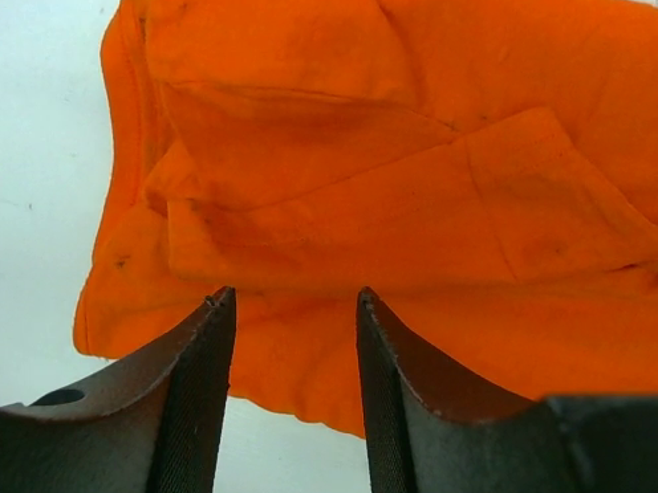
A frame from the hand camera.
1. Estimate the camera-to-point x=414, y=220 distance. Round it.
20 cm
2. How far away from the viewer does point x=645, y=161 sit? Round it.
18 cm
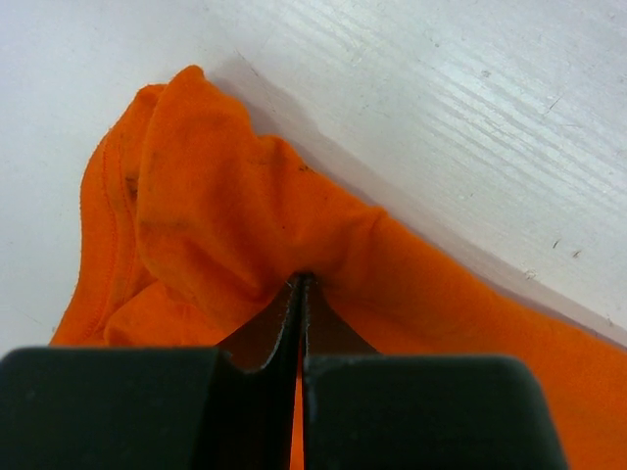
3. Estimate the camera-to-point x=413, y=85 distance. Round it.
12 cm
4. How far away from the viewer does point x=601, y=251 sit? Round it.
13 cm
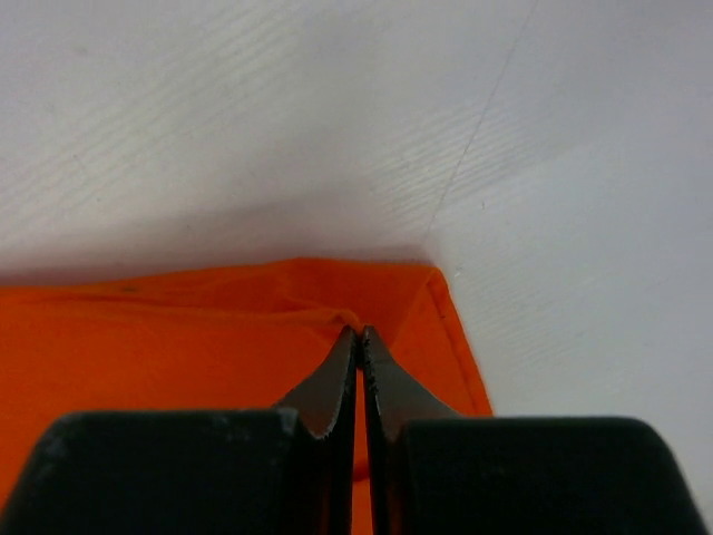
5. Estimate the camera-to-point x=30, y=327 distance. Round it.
19 cm
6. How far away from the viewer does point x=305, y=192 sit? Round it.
17 cm
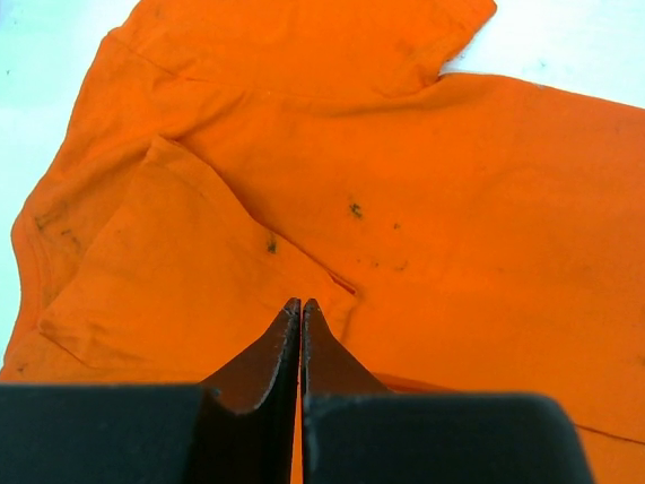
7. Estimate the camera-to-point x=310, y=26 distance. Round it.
25 cm
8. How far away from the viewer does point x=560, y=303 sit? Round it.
25 cm
